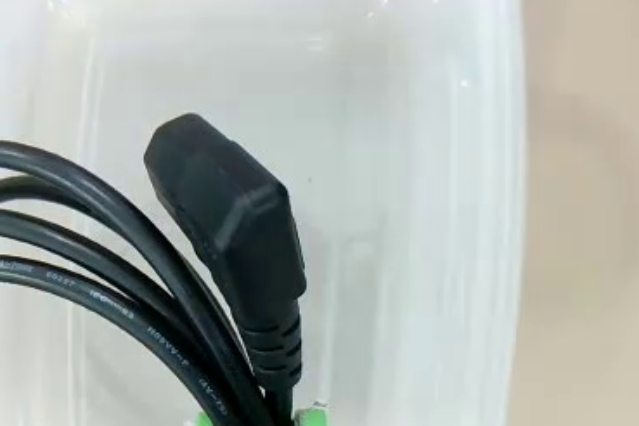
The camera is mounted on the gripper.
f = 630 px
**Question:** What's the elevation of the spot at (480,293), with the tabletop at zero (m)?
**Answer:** 0.110

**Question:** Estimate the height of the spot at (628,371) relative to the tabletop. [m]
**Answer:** 0.000

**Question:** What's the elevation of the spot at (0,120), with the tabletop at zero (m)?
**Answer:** 0.026

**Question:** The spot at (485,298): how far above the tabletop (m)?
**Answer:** 0.111

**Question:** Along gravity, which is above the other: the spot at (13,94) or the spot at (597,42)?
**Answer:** spot at (13,94)

